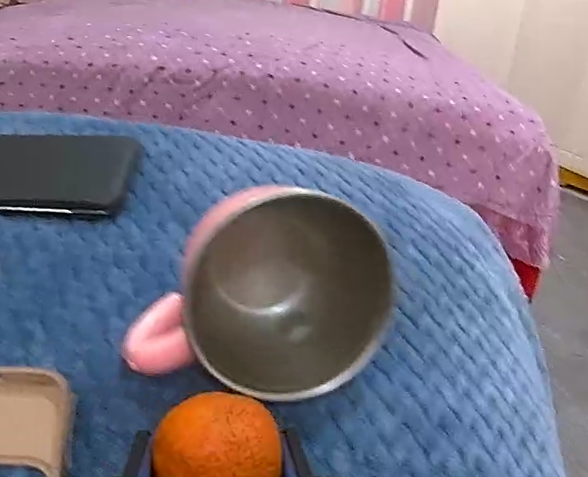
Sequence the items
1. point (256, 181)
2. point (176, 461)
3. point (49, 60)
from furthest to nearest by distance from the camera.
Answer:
1. point (49, 60)
2. point (256, 181)
3. point (176, 461)

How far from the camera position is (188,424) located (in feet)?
0.322

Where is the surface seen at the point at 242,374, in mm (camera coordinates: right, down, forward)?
(-19, 52, 182)

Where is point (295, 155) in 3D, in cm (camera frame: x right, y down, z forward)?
(0.2, -6.1, 36.0)

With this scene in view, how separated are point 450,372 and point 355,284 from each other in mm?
63

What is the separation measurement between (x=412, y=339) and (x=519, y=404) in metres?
0.063

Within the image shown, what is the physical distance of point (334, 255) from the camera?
0.201 metres

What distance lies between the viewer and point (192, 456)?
92mm

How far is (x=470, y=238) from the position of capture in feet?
1.042

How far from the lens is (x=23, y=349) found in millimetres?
184

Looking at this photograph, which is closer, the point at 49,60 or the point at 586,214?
the point at 49,60

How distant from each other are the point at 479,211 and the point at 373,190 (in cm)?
68.4

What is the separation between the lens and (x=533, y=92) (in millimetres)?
2113

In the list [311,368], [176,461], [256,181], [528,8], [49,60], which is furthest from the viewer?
[528,8]

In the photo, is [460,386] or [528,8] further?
[528,8]

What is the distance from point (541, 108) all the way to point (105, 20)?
6.403 feet

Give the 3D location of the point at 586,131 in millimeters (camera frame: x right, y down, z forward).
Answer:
(1496, -591, 2150)

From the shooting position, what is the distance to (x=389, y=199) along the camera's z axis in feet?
1.075

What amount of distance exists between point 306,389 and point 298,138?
76.0 centimetres

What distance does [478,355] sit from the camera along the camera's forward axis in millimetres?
225

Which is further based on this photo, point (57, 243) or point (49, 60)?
point (49, 60)

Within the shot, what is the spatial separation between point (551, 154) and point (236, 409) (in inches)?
37.65

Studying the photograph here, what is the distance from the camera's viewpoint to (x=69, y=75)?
863mm
